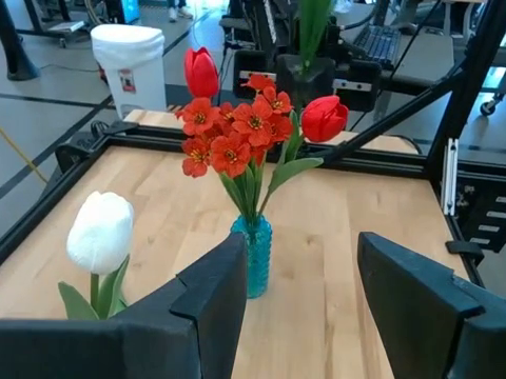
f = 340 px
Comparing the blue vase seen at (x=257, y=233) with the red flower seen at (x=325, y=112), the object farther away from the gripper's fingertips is the blue vase.
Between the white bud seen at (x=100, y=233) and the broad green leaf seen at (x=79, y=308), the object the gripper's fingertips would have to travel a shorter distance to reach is the white bud.
